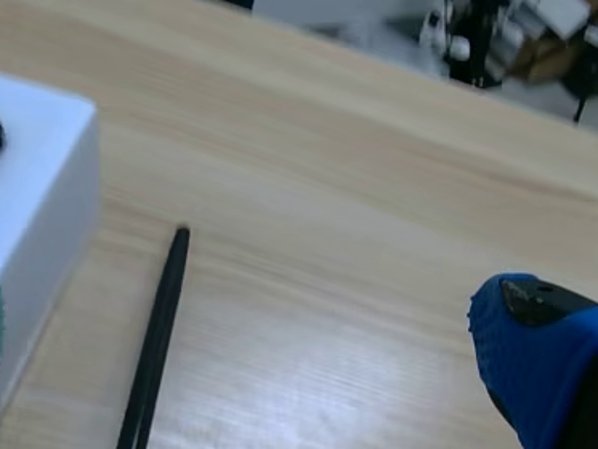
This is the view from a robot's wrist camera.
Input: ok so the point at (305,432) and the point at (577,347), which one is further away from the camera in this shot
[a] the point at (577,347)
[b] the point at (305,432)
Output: b
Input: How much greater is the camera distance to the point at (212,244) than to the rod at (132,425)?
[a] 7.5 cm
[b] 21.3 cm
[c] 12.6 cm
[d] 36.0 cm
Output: a
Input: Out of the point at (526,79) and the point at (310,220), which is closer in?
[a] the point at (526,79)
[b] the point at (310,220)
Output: b
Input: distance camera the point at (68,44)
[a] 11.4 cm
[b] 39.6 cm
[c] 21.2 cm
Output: b
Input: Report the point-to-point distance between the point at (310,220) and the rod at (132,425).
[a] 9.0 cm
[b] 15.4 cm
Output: b
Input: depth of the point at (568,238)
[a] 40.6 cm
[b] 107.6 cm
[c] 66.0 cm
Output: a
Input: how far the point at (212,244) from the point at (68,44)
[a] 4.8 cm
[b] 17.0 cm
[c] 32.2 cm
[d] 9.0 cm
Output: b
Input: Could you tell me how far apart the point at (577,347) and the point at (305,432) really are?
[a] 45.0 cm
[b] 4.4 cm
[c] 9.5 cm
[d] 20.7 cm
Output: d
